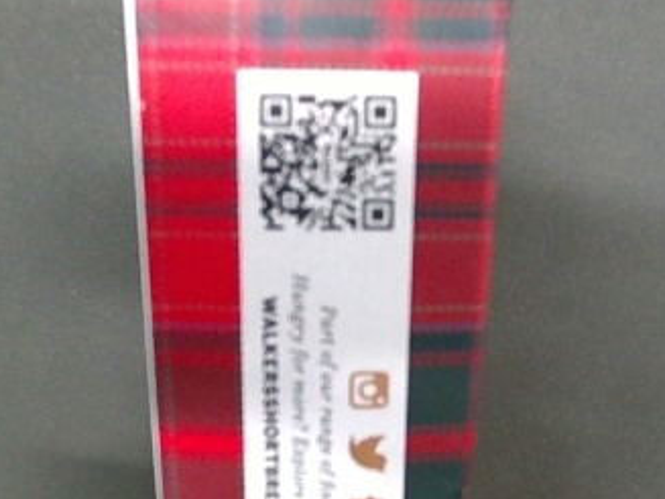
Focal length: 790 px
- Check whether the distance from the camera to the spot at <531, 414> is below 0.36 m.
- Yes
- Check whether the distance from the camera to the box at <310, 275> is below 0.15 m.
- Yes
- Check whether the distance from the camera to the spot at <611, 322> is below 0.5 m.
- Yes
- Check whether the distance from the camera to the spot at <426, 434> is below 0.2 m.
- Yes
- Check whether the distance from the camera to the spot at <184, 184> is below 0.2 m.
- Yes
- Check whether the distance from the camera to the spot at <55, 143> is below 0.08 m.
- No
